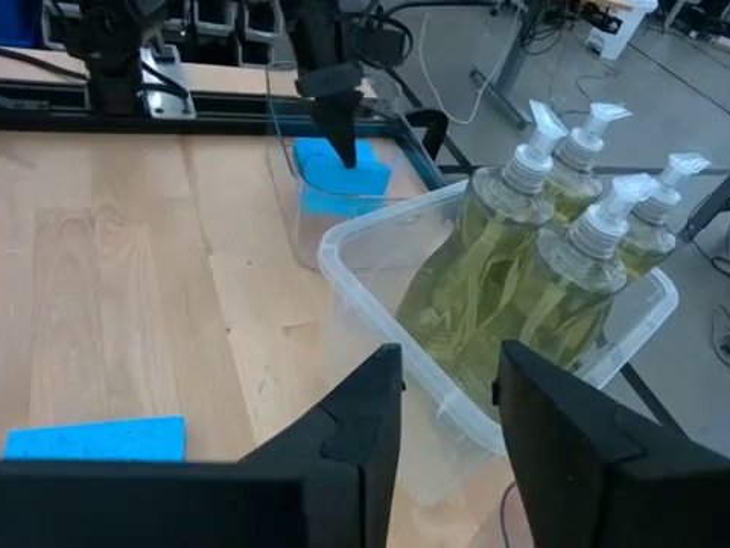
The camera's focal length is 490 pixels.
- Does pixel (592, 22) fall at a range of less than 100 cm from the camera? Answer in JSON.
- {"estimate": false}
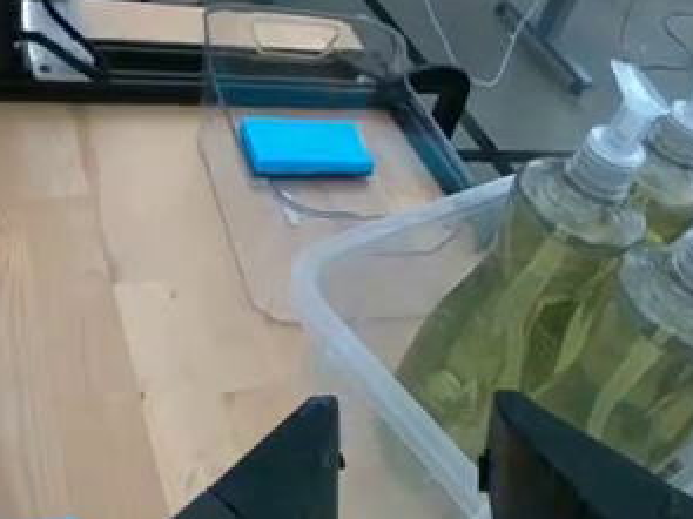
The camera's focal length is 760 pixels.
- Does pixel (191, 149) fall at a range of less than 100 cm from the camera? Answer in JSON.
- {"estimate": true}
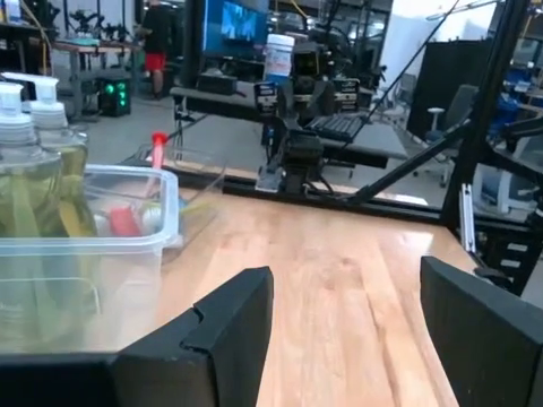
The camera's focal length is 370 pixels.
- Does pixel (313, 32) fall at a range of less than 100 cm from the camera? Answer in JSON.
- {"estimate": true}
